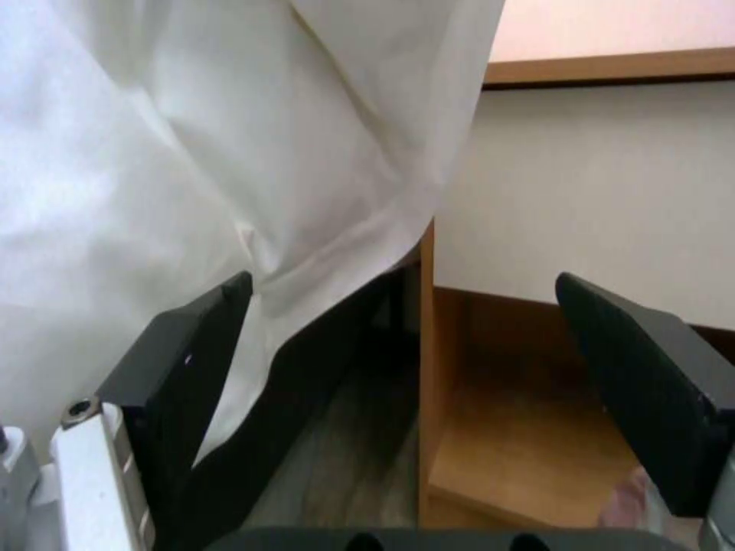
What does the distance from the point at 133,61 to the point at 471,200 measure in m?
0.292

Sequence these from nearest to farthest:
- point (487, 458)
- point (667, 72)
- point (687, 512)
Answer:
point (687, 512), point (667, 72), point (487, 458)

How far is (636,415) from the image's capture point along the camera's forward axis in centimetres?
9.1

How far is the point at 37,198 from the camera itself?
0.115 m

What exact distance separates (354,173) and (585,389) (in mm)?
552

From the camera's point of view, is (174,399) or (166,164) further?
(166,164)

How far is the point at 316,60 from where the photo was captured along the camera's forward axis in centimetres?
18.7

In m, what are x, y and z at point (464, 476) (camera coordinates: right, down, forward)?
(0.127, 0.200, 0.494)

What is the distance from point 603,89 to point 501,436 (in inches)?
14.89

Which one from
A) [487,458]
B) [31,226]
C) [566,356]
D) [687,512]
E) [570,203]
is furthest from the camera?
[566,356]

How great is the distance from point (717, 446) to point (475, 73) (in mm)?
175

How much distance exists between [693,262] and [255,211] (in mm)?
340

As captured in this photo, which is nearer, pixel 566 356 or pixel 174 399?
pixel 174 399

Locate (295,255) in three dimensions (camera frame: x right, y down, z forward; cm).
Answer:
(-4.0, -0.8, 20.8)

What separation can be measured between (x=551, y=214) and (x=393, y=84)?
20.0 cm

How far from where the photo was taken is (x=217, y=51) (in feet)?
0.533

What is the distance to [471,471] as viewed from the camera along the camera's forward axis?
500 mm

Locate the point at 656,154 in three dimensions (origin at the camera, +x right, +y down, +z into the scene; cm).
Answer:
(22.6, -7.0, 29.1)

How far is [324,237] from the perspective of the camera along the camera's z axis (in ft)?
0.723

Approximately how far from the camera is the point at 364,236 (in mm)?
247

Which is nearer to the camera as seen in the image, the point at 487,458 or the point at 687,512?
the point at 687,512

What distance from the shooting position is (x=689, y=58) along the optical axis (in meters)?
0.256

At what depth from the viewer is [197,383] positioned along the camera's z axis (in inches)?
3.66
